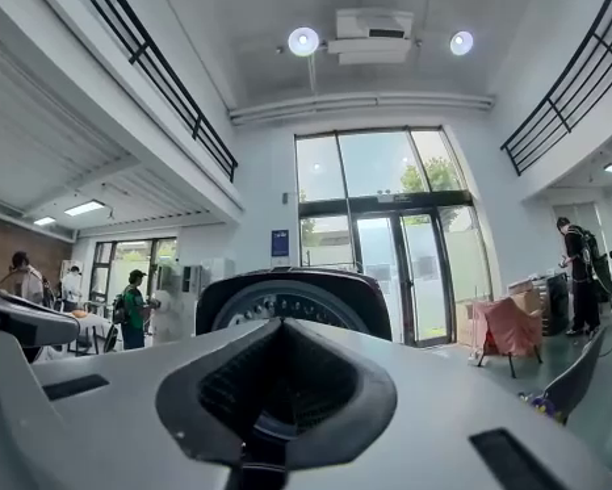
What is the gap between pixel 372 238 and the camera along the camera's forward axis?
343.0 cm

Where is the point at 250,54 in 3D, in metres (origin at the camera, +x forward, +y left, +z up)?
(2.898, 1.059, 3.888)

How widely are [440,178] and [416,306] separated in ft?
8.369

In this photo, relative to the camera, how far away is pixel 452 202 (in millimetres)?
3373

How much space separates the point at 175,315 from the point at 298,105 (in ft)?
14.690

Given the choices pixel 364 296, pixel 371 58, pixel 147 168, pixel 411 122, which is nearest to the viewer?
pixel 364 296

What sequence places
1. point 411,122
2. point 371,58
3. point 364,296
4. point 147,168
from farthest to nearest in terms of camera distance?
point 411,122 → point 371,58 → point 147,168 → point 364,296

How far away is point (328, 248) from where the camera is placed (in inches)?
134.89

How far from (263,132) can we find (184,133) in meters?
2.541

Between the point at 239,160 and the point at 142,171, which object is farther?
the point at 239,160

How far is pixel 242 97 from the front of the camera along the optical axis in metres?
3.697

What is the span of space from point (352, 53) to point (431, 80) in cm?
245.3

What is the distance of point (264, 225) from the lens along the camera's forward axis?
10.999ft

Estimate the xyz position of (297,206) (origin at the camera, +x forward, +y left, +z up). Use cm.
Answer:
(341.2, 14.5, 66.4)

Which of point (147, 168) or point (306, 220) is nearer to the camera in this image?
point (147, 168)

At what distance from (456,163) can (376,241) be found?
8.394 ft

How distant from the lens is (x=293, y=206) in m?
3.403

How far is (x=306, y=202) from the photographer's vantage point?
3.617 metres

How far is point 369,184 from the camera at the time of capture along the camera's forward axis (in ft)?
11.908

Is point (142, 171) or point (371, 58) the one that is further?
point (371, 58)

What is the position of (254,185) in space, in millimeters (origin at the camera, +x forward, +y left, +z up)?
(3544, 973, 1114)

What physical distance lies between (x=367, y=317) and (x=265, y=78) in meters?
5.103

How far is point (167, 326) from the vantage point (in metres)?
2.629
